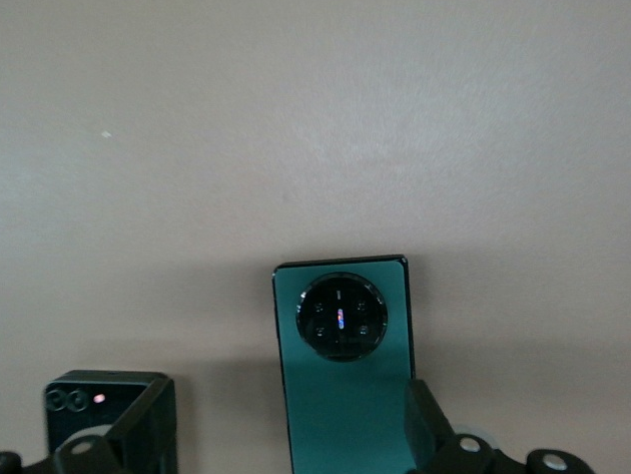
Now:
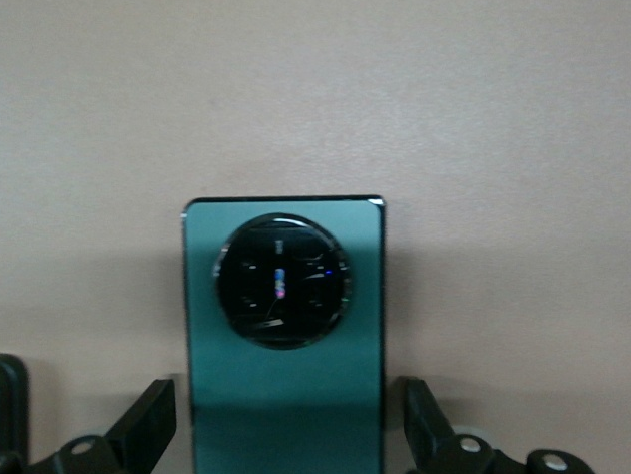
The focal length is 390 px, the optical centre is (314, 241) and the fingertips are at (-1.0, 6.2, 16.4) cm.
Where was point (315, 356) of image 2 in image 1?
[366, 365]
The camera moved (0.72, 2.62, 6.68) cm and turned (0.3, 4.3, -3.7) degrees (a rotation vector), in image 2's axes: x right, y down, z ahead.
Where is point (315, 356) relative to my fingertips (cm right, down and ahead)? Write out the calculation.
In image 1: (366, 365)
Lens distortion: small, but there's too little parallax to triangulate reliably
Estimated depth ~ 13.4 cm
Right of the camera = (x - centre x) * depth / focal length = (315 - 314) * 13.4 / 390 = 0.0 cm
Down from the camera = (y - centre y) * depth / focal length = (356 - 241) * 13.4 / 390 = 4.0 cm
Offset = (right, down, depth) - fingertips = (0.0, 4.0, 13.4) - (-1.0, 6.2, 16.4) = (1.0, -2.2, -3.0) cm
Between the fingers? no
